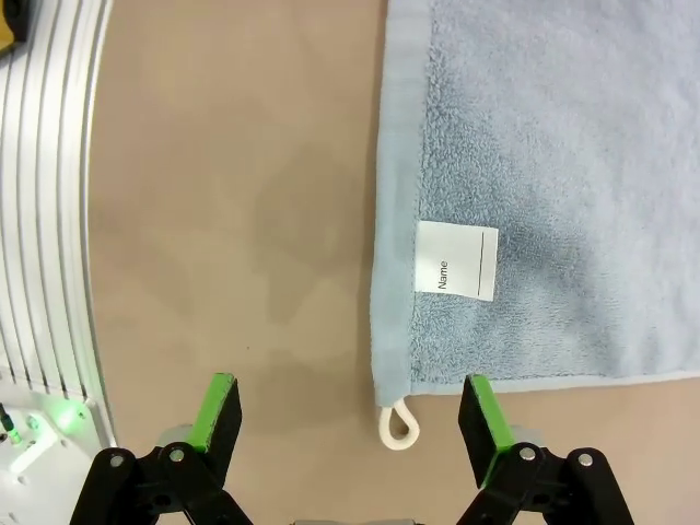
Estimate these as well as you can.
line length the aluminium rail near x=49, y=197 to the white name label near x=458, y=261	35 cm
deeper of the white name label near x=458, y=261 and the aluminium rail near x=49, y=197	the aluminium rail
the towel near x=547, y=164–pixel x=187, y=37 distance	17 cm
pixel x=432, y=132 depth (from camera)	15 cm
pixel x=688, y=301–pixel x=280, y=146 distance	24 cm
